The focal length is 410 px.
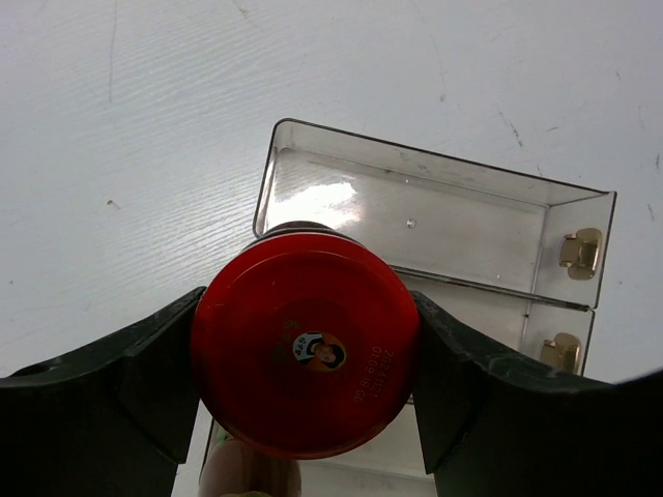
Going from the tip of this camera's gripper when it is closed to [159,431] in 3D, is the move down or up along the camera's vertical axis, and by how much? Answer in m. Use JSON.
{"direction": "down", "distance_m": 0.027}

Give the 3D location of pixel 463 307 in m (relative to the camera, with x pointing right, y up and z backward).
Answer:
(0.110, -0.043, -0.320)

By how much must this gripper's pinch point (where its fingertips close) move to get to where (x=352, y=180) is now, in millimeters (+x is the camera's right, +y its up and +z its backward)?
(28, 72, -161)

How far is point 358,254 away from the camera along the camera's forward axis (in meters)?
0.114

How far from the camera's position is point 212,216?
0.300 m

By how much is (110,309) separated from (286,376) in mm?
228

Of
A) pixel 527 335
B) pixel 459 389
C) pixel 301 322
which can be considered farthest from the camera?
pixel 527 335

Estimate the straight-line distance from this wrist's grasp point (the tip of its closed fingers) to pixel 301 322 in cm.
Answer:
3.7

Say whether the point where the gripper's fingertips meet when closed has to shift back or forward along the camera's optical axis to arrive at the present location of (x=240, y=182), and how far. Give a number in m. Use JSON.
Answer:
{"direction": "forward", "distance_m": 0.153}

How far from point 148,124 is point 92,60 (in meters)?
0.060

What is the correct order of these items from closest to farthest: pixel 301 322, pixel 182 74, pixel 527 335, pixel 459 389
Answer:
1. pixel 459 389
2. pixel 301 322
3. pixel 182 74
4. pixel 527 335

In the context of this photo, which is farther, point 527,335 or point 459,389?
point 527,335

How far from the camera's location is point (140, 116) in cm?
29.4

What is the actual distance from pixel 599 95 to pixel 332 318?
13.77 inches

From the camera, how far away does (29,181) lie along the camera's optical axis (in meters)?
0.286

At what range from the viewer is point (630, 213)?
1.102 feet

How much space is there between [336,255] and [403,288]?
2.3cm

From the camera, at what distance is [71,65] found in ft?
0.949

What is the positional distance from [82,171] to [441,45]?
0.949 ft

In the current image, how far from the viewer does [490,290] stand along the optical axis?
321 mm

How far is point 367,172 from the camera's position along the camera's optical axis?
312mm

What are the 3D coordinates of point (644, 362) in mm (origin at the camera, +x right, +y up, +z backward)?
(268, -92, -336)

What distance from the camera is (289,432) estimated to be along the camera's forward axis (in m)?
0.115

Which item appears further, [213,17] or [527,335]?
[527,335]

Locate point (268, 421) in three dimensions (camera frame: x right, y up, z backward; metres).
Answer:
(-0.015, -0.048, -0.114)

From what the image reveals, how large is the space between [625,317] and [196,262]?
350 millimetres
